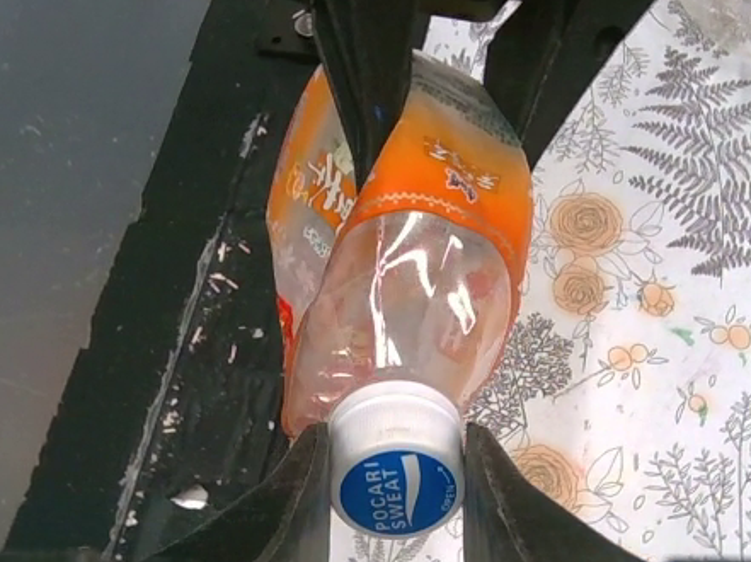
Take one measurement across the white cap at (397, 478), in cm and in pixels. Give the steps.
Real span ≈ 3.4 cm
Opposite edges: (394, 380), (399, 537)
Span in pixels = √((399 - 394)² + (537 - 380)²) = 157 px
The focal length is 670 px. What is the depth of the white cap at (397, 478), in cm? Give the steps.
Depth = focal length × real span / span in pixels = 670 × 3.4 / 157 = 14.5 cm
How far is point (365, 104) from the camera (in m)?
0.180
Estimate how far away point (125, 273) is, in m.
0.378
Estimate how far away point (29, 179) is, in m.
0.410
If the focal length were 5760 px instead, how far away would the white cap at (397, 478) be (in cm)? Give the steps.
Depth = focal length × real span / span in pixels = 5760 × 3.4 / 157 = 124.7 cm
